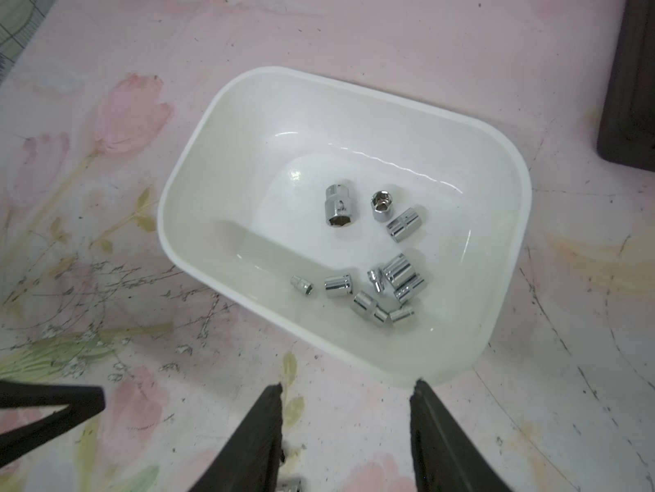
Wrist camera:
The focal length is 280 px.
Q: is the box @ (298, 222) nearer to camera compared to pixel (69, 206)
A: yes
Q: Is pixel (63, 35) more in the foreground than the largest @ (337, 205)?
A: no
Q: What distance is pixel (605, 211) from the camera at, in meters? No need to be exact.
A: 0.20 m
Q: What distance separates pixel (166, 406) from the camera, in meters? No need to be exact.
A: 0.25 m
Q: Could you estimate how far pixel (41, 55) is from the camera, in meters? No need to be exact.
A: 0.42 m
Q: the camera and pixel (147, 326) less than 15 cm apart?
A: no
